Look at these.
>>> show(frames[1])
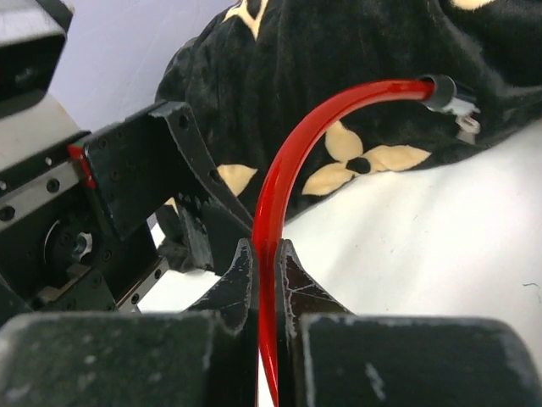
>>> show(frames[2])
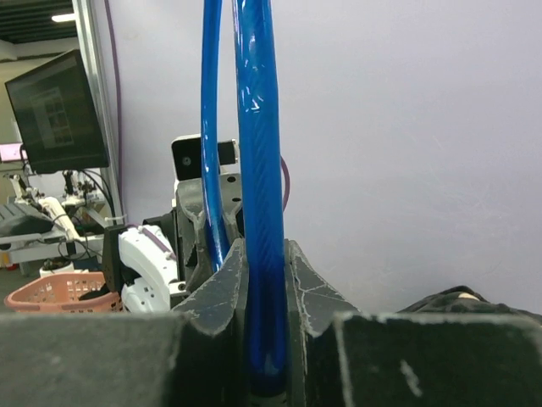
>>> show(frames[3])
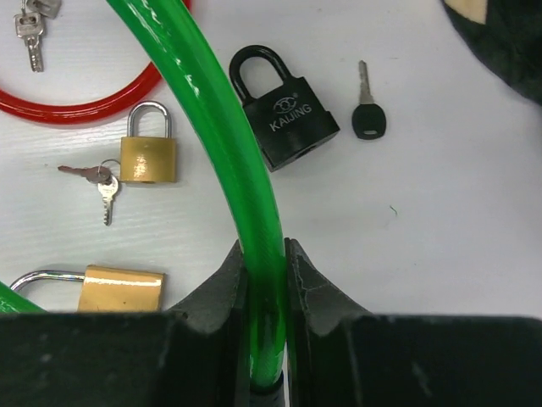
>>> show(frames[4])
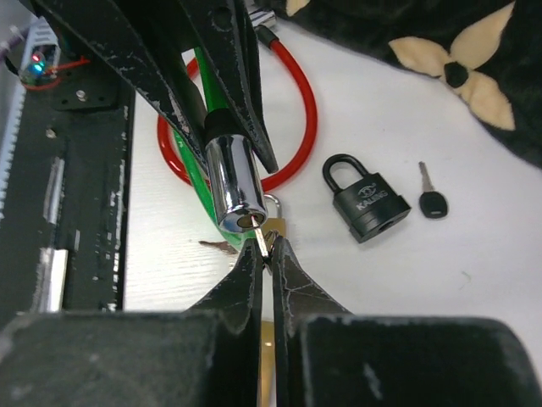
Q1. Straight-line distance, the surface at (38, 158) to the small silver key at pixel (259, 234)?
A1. 33.3 cm

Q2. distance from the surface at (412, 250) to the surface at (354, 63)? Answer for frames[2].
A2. 39.9 cm

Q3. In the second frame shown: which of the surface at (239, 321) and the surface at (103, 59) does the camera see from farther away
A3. the surface at (103, 59)

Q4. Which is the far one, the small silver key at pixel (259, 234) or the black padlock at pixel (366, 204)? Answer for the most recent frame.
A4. the black padlock

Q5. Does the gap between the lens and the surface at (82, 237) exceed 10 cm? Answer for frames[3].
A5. yes

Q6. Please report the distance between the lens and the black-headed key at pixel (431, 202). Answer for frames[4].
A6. 35.2 cm

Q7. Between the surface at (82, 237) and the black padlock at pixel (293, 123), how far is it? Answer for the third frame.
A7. 16.5 cm

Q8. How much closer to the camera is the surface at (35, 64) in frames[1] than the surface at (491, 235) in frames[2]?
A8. 60.8 cm

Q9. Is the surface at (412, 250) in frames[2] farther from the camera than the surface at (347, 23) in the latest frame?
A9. yes

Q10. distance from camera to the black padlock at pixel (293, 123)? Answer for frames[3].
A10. 24.9 cm

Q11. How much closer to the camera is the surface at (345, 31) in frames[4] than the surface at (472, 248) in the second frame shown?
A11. 32.5 cm

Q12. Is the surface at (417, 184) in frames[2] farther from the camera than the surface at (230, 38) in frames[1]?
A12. yes

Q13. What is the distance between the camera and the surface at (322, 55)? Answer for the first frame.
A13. 36.4 cm

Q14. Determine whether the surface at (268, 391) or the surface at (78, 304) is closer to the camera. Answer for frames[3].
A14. the surface at (268, 391)

